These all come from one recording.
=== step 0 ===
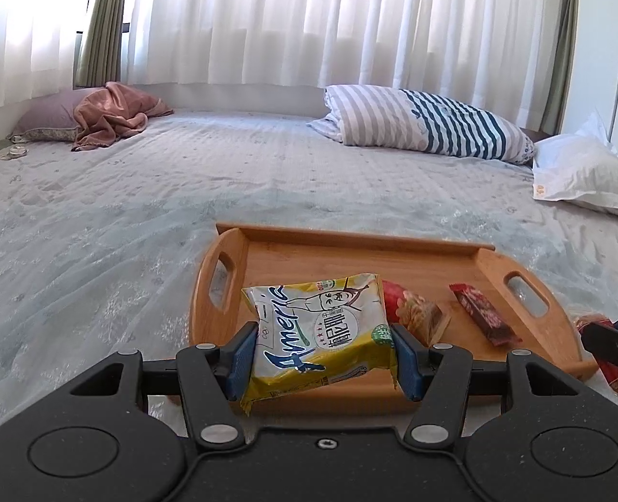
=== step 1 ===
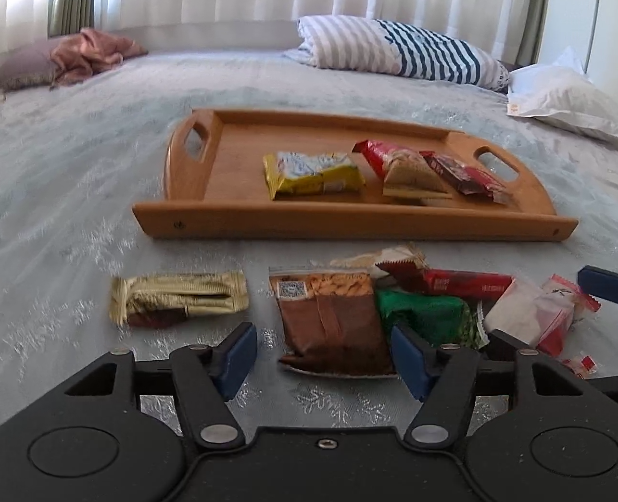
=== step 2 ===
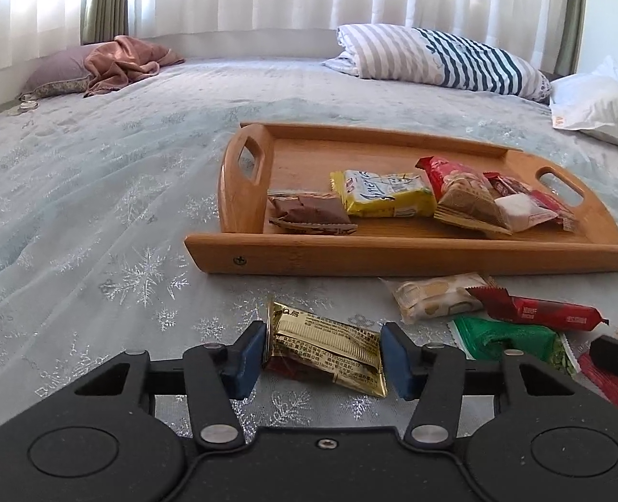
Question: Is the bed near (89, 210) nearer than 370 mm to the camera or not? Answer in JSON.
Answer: {"answer": true}

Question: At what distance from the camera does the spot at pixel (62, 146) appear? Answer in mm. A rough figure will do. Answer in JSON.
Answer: {"answer_mm": 409}

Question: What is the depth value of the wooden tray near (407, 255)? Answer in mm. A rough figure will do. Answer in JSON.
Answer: {"answer_mm": 210}

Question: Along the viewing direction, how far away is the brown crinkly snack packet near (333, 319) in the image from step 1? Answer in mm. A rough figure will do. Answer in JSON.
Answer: {"answer_mm": 153}

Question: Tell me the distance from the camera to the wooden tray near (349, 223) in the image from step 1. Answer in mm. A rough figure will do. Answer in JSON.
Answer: {"answer_mm": 245}

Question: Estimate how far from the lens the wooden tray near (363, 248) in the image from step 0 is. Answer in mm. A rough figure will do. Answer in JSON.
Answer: {"answer_mm": 452}

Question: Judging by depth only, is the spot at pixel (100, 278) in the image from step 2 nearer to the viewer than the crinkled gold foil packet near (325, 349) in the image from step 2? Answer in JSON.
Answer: {"answer": false}

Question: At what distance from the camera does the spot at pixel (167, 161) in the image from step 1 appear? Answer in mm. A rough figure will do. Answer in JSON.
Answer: {"answer_mm": 257}

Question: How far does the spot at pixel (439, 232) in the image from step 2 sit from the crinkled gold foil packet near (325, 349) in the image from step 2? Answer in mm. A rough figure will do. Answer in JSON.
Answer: {"answer_mm": 152}

